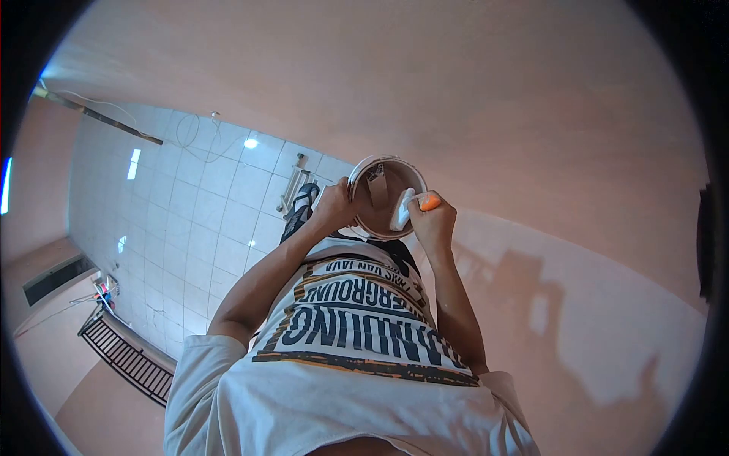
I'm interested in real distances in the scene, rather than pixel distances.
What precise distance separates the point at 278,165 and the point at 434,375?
2.356 metres

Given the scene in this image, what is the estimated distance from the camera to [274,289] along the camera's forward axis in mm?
386

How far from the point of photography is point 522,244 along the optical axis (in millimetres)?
997

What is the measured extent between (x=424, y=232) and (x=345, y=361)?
10.52 inches

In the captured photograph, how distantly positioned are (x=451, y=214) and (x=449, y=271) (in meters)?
0.103

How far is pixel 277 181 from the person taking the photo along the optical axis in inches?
86.89

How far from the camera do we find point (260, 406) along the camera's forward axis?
14.9 cm

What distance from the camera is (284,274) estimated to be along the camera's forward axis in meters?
0.392

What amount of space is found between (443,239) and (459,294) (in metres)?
0.107

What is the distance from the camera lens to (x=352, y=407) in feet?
0.529

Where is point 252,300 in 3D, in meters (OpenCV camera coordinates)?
(-0.175, 0.096, 0.354)

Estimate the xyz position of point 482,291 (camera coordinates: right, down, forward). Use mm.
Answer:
(740, 292, 1236)

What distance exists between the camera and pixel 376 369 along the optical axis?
20.3cm

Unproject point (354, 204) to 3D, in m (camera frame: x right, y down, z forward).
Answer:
(-0.007, -0.075, 0.467)

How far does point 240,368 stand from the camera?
188 mm

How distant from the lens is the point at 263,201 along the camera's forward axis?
225.8 centimetres
